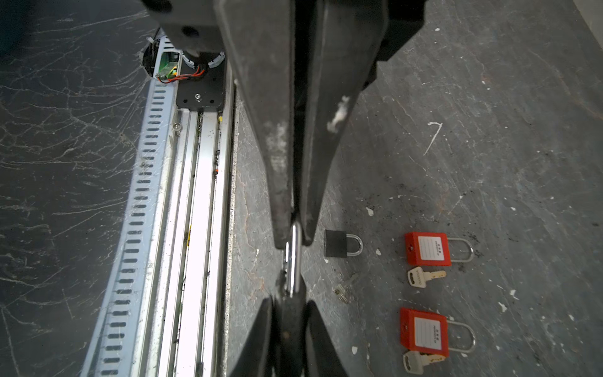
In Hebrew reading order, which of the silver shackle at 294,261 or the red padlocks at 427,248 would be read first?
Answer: the red padlocks
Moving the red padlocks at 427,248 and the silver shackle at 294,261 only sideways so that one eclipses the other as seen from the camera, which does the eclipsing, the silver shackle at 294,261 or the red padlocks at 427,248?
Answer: the silver shackle
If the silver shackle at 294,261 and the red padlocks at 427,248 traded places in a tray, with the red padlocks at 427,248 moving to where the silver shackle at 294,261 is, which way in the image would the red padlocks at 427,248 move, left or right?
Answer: left
